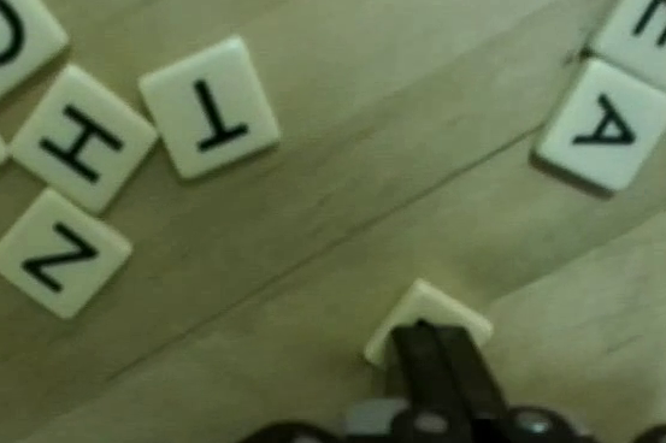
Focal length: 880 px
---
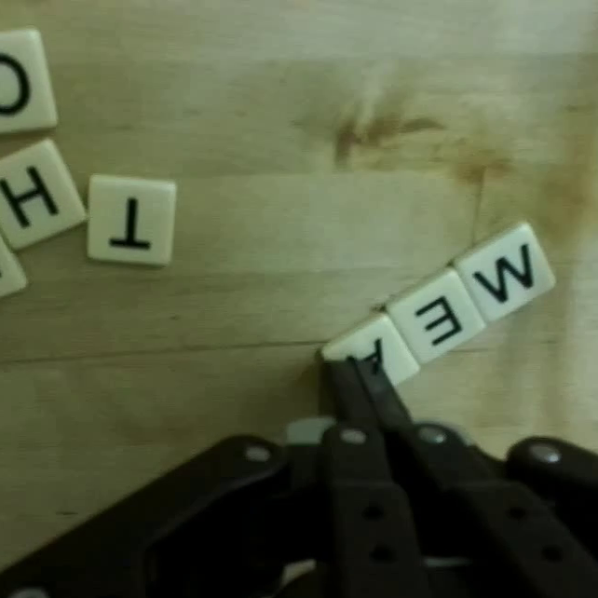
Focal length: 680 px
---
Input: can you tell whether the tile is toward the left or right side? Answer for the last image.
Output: Left.
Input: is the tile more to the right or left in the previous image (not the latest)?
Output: Left.
